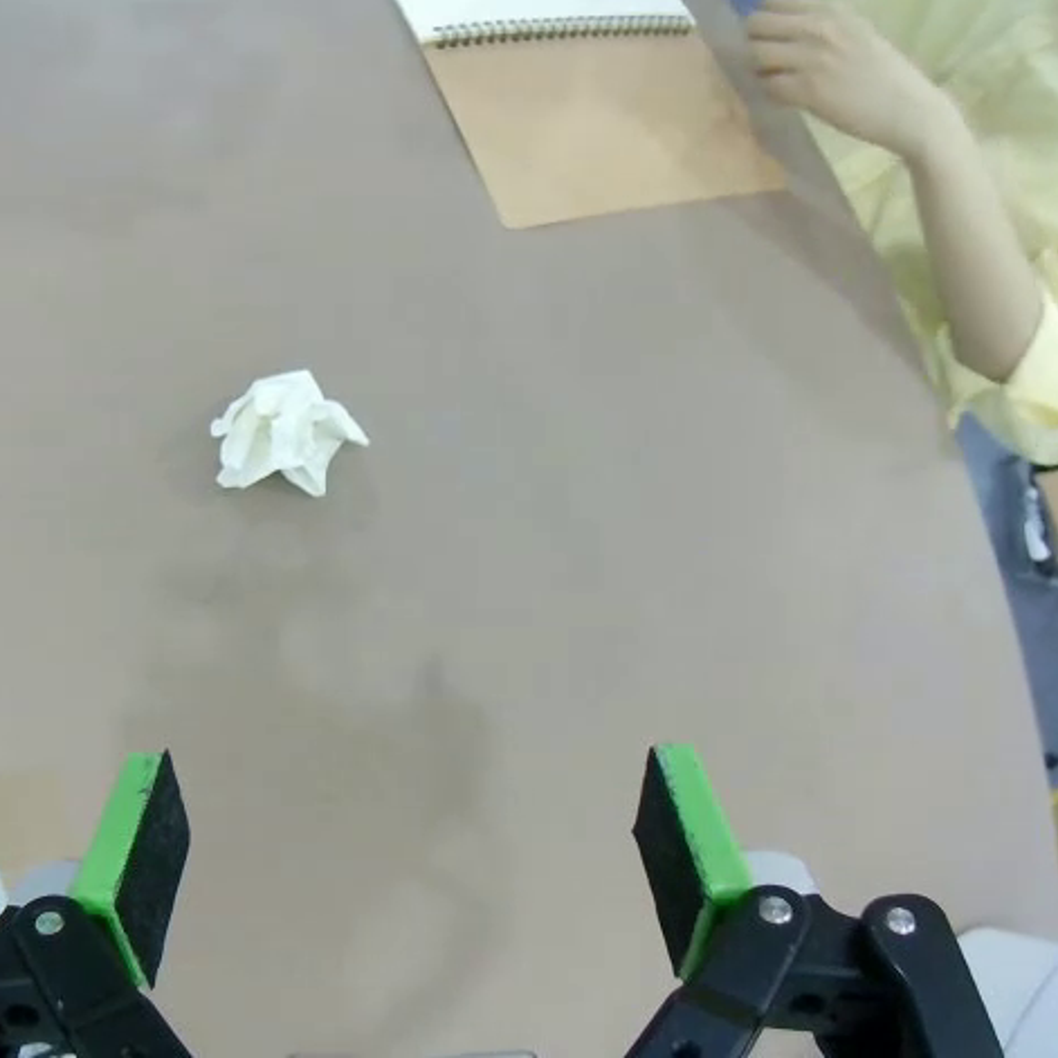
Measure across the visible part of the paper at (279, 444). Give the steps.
Real size: about 5.7 cm
Opposite edges: (238, 400), (324, 492)
Apparent size = sqrt((324 - 238)^2 + (492 - 400)^2) = 126 px
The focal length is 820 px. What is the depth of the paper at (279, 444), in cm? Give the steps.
Distance = focal length * real size / apparent size = 820 * 5.7 / 126 = 37.1 cm
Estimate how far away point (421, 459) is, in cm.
38.0
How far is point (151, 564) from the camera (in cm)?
34.9
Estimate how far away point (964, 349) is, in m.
0.428
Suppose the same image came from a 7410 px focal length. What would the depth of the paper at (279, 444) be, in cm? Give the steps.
Distance = focal length * real size / apparent size = 7410 * 5.7 / 126 = 335.2 cm
